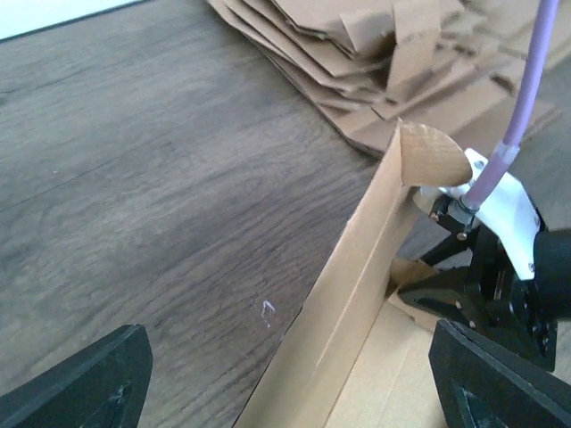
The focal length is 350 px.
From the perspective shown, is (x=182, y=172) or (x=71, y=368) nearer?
(x=71, y=368)

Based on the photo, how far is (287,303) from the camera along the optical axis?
1.019 ft

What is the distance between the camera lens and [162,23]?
46.3cm

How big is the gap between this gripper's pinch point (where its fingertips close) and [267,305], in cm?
21.8

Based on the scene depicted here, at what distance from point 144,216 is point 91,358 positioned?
0.283m

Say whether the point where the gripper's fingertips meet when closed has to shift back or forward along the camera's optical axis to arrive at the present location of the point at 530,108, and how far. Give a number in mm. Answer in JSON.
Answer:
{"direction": "forward", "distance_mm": 62}

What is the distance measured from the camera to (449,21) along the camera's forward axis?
0.477m

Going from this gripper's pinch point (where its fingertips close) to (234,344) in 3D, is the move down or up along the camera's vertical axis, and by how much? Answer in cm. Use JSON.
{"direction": "down", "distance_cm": 7.2}

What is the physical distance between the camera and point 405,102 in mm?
415

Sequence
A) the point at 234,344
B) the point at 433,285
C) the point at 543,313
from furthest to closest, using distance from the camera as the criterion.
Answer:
the point at 234,344
the point at 433,285
the point at 543,313

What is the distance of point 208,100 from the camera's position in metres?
0.409

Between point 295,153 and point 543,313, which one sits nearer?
point 543,313

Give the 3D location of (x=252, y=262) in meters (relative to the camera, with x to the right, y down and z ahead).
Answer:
(-0.034, 0.042, 0.324)

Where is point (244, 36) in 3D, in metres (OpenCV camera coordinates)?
(-0.059, -0.243, 0.467)

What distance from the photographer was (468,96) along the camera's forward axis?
0.439 meters

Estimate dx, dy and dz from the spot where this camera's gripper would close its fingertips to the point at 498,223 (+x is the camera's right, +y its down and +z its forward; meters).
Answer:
(0.116, -0.031, 0.099)

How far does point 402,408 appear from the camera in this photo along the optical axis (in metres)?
0.281

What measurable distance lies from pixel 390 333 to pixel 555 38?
480 millimetres

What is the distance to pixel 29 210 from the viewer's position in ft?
1.063

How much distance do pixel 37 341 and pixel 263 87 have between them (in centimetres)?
34.4

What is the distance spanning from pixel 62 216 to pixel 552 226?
50.4 centimetres

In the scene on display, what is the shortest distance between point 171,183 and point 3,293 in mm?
168

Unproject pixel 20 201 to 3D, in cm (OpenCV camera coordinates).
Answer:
(-25.5, -1.5, 32.8)

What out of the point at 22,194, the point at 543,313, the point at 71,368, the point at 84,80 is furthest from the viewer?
the point at 84,80

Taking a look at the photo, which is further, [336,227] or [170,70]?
[170,70]

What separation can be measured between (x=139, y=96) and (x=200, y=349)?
291mm

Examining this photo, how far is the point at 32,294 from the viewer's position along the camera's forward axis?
0.954 ft
